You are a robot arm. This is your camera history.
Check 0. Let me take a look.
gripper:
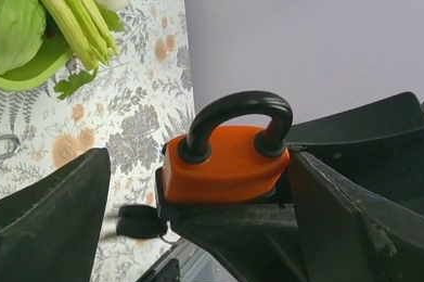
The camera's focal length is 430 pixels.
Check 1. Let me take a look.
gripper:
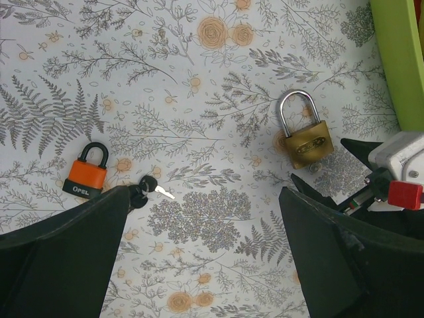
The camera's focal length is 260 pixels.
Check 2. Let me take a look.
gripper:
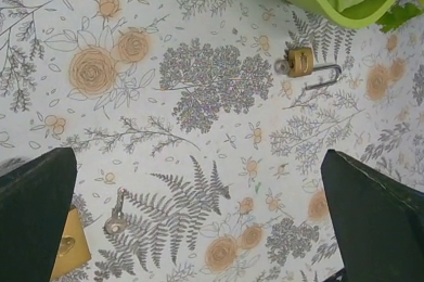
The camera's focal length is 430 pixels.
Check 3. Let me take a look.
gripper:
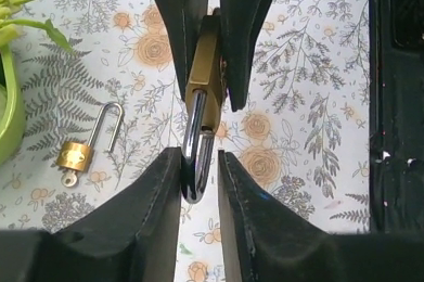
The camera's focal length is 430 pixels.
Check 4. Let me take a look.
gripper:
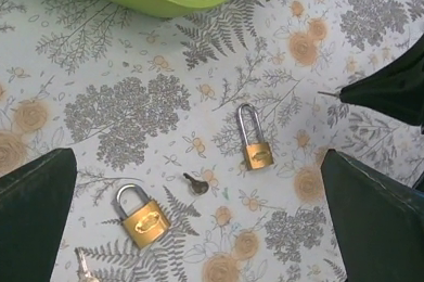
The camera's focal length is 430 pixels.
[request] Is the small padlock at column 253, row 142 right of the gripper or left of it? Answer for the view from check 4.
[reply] Right
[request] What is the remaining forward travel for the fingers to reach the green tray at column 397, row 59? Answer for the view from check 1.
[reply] 23.9 cm
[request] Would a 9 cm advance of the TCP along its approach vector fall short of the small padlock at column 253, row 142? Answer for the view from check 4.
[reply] Yes
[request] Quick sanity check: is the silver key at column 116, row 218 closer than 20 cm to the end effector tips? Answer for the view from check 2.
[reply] No
